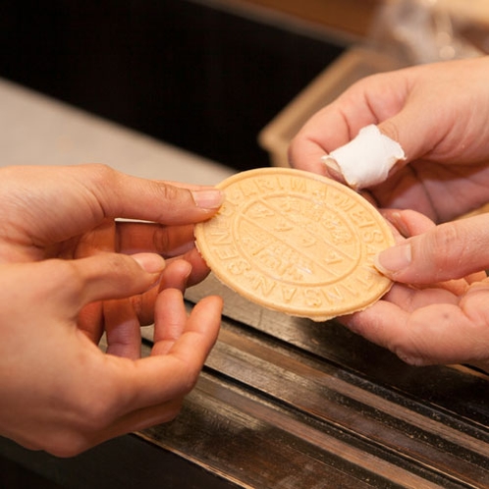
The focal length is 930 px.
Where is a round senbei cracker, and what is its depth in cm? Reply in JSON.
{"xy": [296, 243], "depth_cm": 43.1}
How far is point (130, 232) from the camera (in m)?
0.454
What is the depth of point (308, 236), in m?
0.435
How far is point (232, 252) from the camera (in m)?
0.422
